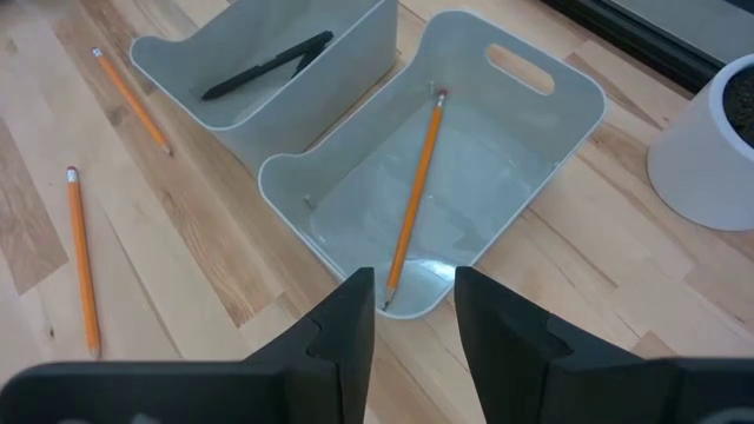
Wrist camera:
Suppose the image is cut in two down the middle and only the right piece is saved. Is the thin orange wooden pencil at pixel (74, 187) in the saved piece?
no
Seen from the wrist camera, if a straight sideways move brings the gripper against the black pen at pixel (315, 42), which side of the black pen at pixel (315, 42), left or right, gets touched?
right
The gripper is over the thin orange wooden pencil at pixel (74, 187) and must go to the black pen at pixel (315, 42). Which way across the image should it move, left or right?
right
